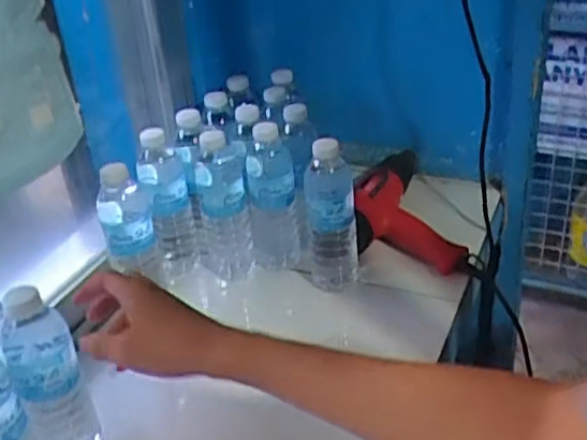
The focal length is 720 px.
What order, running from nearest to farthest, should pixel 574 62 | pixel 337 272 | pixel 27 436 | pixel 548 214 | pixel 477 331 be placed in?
pixel 27 436 < pixel 337 272 < pixel 477 331 < pixel 574 62 < pixel 548 214

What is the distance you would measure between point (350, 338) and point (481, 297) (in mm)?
285

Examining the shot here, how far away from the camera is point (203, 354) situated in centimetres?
50.8

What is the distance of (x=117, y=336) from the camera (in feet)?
1.80

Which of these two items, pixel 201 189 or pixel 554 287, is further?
pixel 554 287

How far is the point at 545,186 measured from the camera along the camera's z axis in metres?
2.26

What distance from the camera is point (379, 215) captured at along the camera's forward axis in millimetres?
1050

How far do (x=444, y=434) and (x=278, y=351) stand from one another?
0.13 meters

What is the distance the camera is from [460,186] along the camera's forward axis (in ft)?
4.32

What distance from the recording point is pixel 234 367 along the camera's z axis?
507 mm

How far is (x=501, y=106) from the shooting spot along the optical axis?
3.245ft

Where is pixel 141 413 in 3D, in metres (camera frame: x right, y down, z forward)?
(-0.157, 0.200, 0.756)

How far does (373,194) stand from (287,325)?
22.9 centimetres

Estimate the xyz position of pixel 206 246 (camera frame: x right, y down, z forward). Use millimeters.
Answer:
(-126, 38, 1055)

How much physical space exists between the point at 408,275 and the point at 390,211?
0.10 metres

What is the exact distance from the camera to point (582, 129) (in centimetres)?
202.1

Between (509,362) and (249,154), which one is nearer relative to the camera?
(249,154)

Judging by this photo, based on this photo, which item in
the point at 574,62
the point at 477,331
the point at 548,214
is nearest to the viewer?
the point at 477,331

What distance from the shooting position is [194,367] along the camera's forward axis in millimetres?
521

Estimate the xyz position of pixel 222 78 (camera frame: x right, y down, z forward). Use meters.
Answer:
(-0.106, -0.211, 1.085)

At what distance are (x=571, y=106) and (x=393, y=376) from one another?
165.3cm

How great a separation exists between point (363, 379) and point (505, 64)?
616 millimetres

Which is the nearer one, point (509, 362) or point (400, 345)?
point (400, 345)
